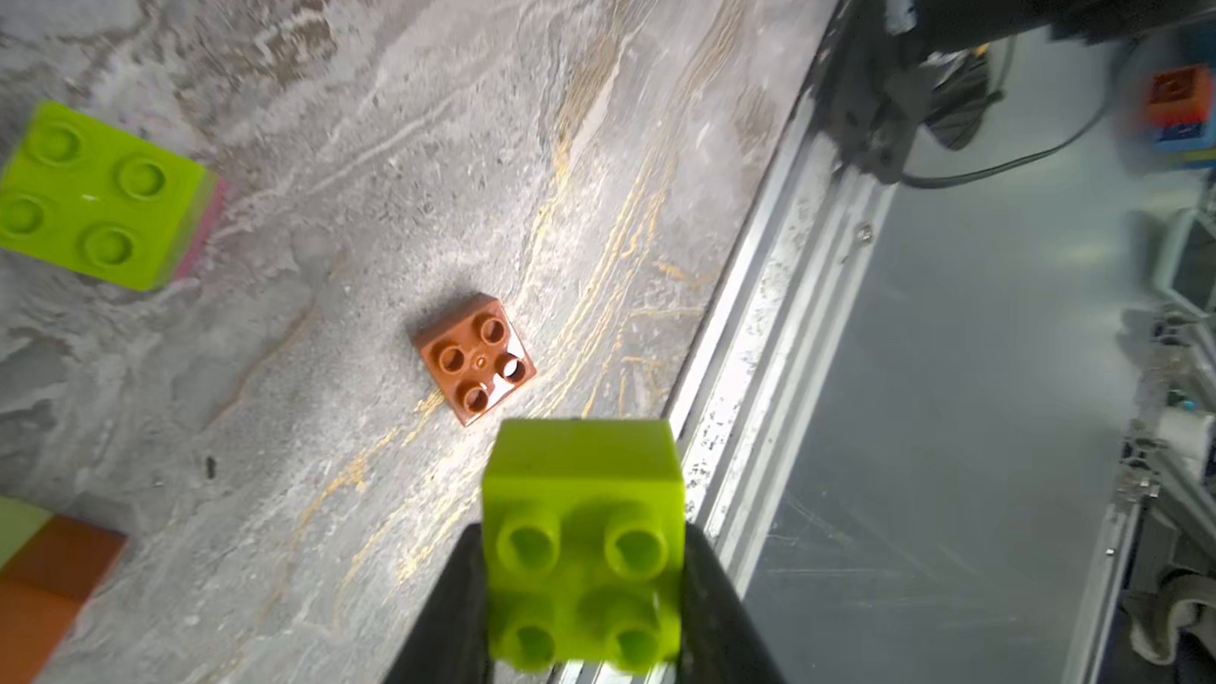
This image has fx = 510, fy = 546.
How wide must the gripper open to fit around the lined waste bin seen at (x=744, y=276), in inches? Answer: Not found.
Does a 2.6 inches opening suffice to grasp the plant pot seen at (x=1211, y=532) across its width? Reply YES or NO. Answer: Not in the image.
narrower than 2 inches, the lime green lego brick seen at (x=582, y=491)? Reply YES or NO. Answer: YES.
